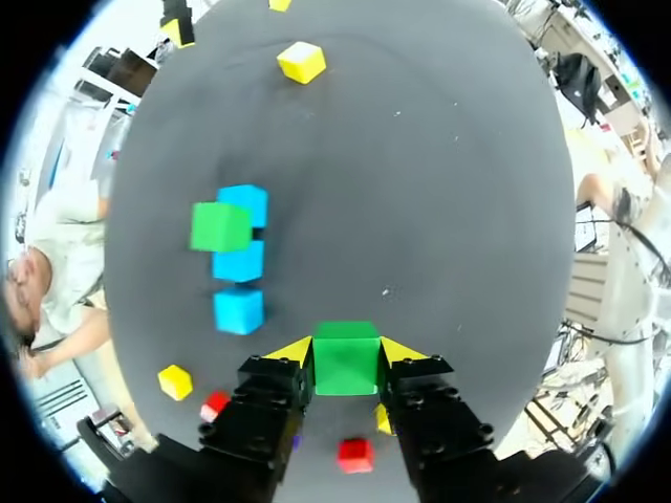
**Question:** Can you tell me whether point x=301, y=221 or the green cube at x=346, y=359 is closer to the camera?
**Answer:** the green cube at x=346, y=359

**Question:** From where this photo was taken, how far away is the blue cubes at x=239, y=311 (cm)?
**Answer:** roughly 14.8 cm

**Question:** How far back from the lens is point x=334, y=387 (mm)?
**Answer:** roughly 92 mm

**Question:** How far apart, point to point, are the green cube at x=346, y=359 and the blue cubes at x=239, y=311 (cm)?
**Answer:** roughly 9.7 cm

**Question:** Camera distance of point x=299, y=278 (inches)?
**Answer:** roughly 6.8 in

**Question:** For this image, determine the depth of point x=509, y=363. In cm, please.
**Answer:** roughly 15.7 cm

